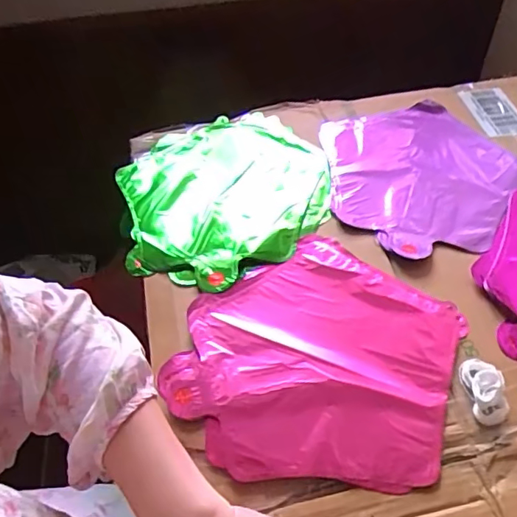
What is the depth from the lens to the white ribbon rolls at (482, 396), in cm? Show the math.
Edges: (472, 358), (499, 424)
Real size across the view ≈ 6.0 cm
Size in the image = sqrt((499 - 472)^2 + (424 - 358)^2) = 71 px
Focal length ≈ 530 px
Depth = focal length * real size / size in the image = 530 * 6.0 / 71 = 44.8 cm
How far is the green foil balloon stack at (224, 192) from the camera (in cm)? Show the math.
Edges: (115, 180), (331, 180)
Real size across the view ≈ 24.8 cm
Size in the image = 331 - 115 = 216 px
Depth = focal length * real size / size in the image = 530 * 24.8 / 216 = 60.9 cm
